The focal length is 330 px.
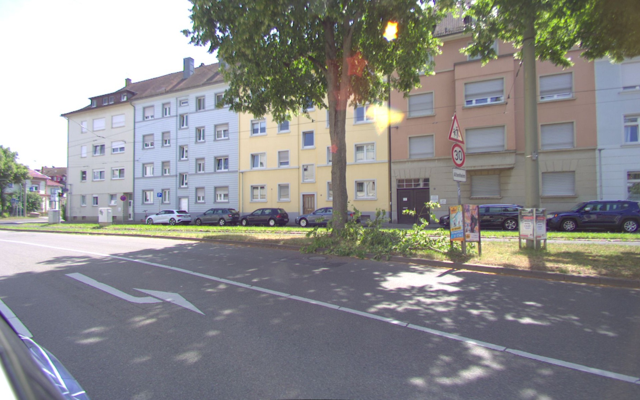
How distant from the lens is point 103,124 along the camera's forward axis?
40.5 m

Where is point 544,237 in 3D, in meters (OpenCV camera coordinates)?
(6.50, 1.07, 9.43)

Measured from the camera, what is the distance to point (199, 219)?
1114 inches

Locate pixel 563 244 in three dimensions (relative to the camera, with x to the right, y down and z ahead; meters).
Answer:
(7.36, 1.32, 9.84)

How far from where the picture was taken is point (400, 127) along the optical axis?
1011 inches

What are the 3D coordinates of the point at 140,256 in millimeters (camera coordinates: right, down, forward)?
(-5032, 1602, 9584)

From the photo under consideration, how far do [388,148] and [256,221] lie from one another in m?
11.7

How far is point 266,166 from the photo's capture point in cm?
3057

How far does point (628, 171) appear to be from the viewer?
65.8 feet

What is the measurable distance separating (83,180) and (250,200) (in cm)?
2550

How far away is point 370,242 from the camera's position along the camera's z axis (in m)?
9.52

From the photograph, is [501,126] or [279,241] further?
[501,126]

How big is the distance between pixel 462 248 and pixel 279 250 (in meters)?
5.05

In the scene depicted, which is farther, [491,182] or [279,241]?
[491,182]

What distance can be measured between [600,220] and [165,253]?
20.4 meters

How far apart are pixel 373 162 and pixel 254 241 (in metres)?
16.7

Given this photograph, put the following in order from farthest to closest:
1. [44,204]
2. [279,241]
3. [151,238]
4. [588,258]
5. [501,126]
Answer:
[44,204] → [501,126] → [151,238] → [279,241] → [588,258]

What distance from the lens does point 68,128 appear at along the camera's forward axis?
43.2 m

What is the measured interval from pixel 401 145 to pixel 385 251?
18434mm

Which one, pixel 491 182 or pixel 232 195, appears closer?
pixel 491 182

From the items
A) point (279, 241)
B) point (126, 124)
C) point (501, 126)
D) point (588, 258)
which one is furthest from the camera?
point (126, 124)

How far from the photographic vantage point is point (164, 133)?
36108mm

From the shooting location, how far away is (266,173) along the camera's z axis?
30554mm
